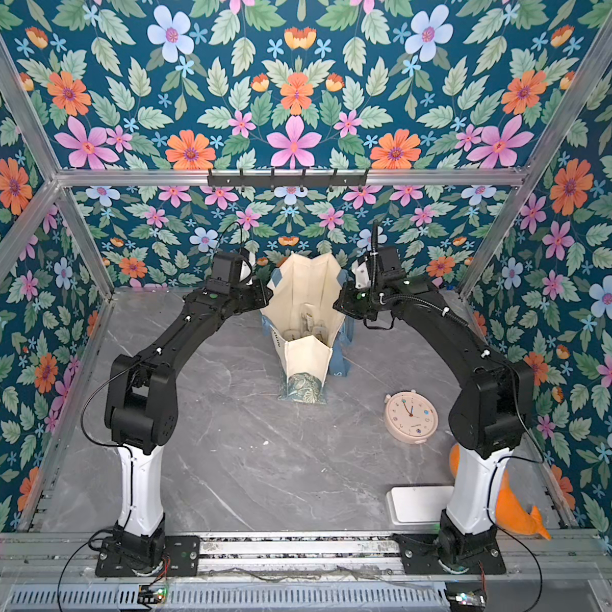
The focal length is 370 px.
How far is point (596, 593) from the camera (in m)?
0.73
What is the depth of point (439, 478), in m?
0.86
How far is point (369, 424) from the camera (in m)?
0.94
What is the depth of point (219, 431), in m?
0.93
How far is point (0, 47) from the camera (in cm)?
74.1
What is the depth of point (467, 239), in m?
1.11
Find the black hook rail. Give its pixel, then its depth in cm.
(260, 180), 93.9 cm
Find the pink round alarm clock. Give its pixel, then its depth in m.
(411, 416), 0.922 m
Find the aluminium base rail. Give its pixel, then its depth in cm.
(23, 571), 75.1 cm
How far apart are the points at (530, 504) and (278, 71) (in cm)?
107.2
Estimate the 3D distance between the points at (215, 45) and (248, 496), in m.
0.95
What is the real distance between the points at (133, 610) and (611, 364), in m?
1.06
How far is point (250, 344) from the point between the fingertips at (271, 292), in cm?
21.2
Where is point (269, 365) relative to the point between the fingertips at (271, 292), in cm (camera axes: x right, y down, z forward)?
-0.5, 19.6, 10.5
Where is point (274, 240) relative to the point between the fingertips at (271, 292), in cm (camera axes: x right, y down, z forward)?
1.1, -17.3, 17.7
